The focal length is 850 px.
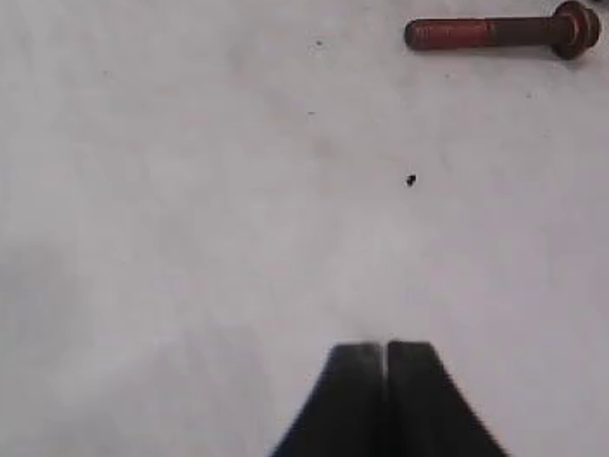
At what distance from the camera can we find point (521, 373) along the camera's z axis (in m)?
0.22

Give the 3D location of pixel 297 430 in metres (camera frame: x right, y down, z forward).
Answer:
(-0.001, 0.022, 0.094)

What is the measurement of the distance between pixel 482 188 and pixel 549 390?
0.196ft

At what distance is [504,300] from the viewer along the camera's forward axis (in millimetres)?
227

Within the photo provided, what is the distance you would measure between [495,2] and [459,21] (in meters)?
0.03

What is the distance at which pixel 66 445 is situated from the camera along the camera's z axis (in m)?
0.17

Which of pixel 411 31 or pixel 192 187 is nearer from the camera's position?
pixel 192 187

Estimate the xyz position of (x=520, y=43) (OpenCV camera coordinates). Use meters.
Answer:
(0.071, -0.061, 0.274)

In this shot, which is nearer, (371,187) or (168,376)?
(168,376)

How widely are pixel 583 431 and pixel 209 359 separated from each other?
0.10 m

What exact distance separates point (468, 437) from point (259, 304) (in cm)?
11.3

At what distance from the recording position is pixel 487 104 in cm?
26.1

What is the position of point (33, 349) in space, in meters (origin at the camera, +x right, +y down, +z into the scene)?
(-0.053, 0.024, 0.176)

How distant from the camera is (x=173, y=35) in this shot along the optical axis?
8.92 inches

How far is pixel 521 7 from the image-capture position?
29.2 cm

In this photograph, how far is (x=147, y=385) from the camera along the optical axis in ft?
0.59

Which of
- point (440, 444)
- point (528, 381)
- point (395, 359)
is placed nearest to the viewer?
point (440, 444)

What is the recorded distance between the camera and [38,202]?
191 millimetres

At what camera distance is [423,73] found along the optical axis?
257 millimetres

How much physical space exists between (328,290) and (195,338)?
3.6cm

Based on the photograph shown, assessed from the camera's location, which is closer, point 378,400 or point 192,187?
point 378,400

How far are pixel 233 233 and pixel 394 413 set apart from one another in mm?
108

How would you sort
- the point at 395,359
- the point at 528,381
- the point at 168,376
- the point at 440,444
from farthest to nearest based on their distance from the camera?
the point at 528,381 → the point at 168,376 → the point at 395,359 → the point at 440,444
